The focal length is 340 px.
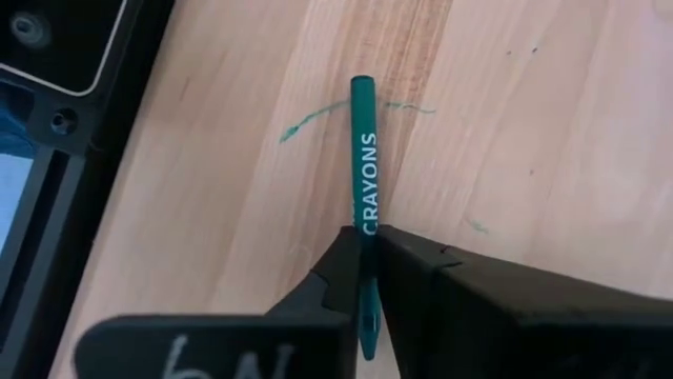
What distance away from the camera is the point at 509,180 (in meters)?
0.101

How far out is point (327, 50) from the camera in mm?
106

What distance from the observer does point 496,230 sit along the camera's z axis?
0.101 m

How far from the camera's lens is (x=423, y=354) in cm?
6.7

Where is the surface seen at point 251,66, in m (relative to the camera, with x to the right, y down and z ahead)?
(-0.028, -0.039, 0.108)

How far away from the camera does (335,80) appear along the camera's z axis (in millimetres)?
106

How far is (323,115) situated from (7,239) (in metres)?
0.112

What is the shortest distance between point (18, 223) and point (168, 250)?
51 mm

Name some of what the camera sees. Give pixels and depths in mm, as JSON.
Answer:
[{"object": "green crayon", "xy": [364, 158], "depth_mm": 100}]

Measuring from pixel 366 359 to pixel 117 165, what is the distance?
0.336 feet

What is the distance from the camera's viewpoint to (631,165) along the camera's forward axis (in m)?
0.098

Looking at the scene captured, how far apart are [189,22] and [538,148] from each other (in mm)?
117

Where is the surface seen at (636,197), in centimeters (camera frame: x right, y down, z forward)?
(8.7, 0.3, 9.8)

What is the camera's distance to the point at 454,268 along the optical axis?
0.063 m

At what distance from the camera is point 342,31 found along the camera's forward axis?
0.348ft
